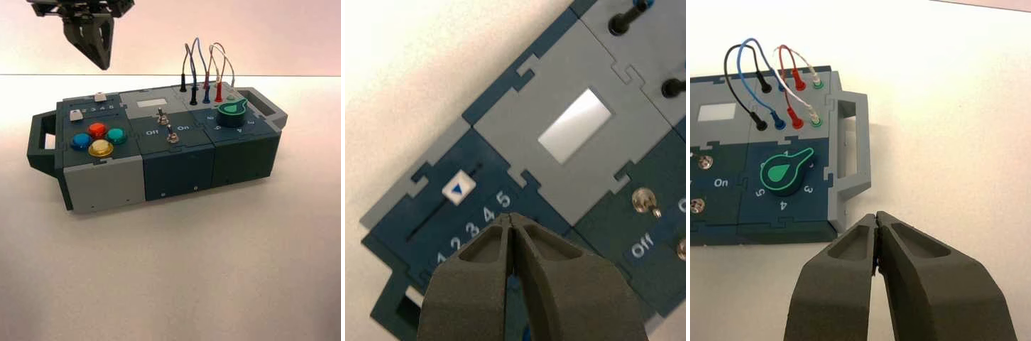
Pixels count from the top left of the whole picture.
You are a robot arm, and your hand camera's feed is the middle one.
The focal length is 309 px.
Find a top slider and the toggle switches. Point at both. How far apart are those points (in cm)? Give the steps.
Top slider: pixel (458, 189), depth ≈ 20.4 cm
Toggle switches: pixel (644, 203), depth ≈ 21.9 cm
Offset across the image ≈ 13.2 cm
Depth offset = 21.9 − 20.4 = 1.5 cm
Straight-line distance = √(offset across the image² + depth offset²) = √(13.2² + 1.5²) = 13.3 cm
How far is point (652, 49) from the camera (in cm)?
20.5
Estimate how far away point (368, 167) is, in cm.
28.6
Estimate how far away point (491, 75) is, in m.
0.284
